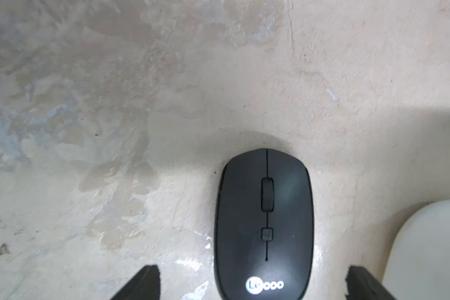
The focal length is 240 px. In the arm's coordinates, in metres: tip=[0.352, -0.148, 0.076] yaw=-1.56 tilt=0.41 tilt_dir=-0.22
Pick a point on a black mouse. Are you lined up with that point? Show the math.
Black mouse: at (264, 230)
Going straight down, the gripper lands at: (251, 240)
Offset right in the image ~ 0.006 m
Offset up in the image ~ 0.005 m
Image right, in the arm's axes = (cos(yaw), sin(yaw)) = (cos(-1.56), sin(-1.56)) = (0.011, -1.000)
Image up, in the arm's axes = (-sin(yaw), cos(yaw)) = (1.000, 0.011)
Move = offset right * image right + offset up * image up = 0.006 * (0.011, -1.000) + 0.005 * (1.000, 0.011) = (0.005, -0.006) m
New position = tip + move = (0.352, -0.148) + (0.005, -0.006) = (0.357, -0.154) m
Length of the move = sqrt(0.005**2 + (-0.006)**2) = 0.008 m
Lined up (within 0.02 m)? 0.008 < 0.02, so yes
